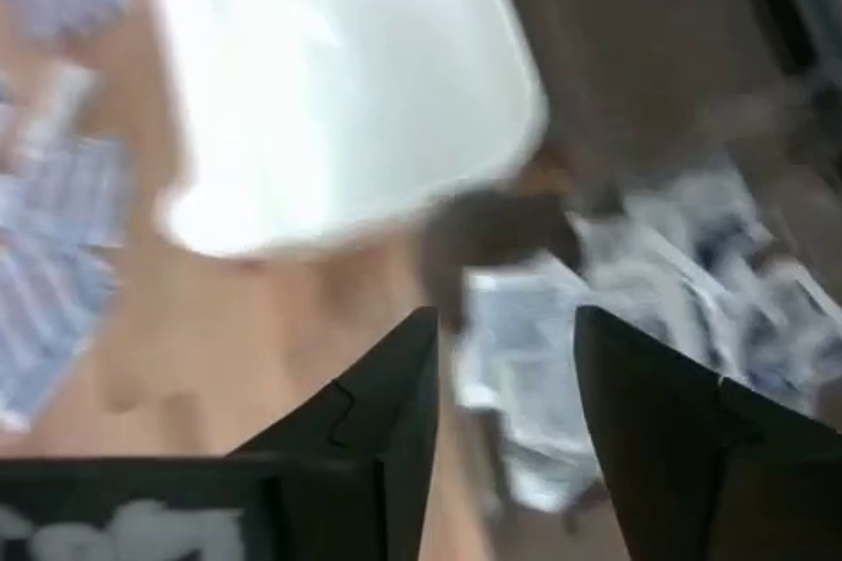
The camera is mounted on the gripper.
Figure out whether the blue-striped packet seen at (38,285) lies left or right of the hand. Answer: Left
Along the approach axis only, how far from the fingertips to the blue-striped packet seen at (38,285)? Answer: 16.2 cm
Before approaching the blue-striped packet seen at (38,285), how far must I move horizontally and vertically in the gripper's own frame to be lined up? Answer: 22.3 cm to the left and 6.5 cm down
